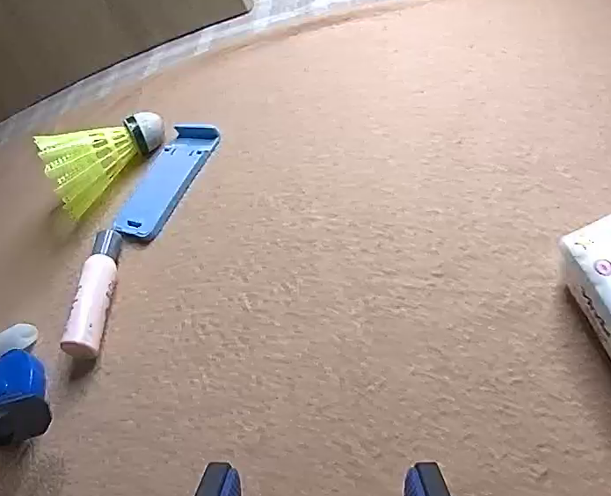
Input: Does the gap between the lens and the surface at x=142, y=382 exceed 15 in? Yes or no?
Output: No.
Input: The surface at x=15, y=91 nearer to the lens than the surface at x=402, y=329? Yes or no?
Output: No.
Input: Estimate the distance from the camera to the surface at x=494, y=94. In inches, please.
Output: 10.0 in.
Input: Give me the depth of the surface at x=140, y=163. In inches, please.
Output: 13.3 in.
